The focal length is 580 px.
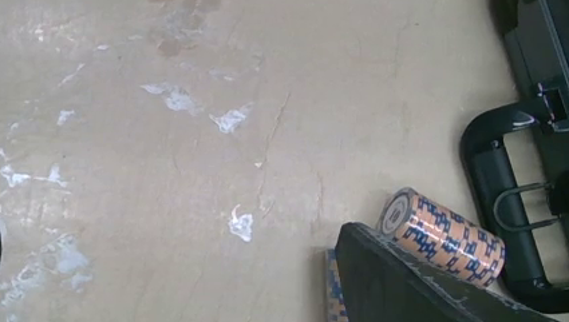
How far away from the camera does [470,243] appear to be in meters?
0.377

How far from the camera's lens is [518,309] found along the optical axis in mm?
96

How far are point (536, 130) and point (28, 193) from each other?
1.132 feet

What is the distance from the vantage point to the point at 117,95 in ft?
1.188

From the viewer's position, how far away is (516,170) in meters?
0.432

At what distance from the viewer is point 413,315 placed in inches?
4.04

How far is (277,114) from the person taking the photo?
39.2 centimetres

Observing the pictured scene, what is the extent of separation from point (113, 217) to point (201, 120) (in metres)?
0.084

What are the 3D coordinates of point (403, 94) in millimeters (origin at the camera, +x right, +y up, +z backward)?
(81, 47, -419)

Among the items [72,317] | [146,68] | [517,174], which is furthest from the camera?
[517,174]

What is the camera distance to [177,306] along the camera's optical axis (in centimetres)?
36.0

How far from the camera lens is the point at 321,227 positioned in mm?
392

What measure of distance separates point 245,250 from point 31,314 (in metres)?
0.138

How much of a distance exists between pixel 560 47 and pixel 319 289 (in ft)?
0.717

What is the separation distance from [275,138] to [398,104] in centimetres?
9.2

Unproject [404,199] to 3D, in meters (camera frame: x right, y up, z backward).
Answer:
(0.074, -0.024, -0.381)

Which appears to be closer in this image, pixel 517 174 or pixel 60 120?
pixel 60 120

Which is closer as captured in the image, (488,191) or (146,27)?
(146,27)

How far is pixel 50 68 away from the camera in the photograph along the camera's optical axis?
35.1cm

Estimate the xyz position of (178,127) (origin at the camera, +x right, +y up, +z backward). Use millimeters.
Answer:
(-70, 22, -371)

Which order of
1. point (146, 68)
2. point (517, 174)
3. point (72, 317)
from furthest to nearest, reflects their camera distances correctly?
point (517, 174) > point (146, 68) > point (72, 317)

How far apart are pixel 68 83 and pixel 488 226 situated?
0.293 metres

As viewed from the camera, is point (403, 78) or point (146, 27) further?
point (403, 78)
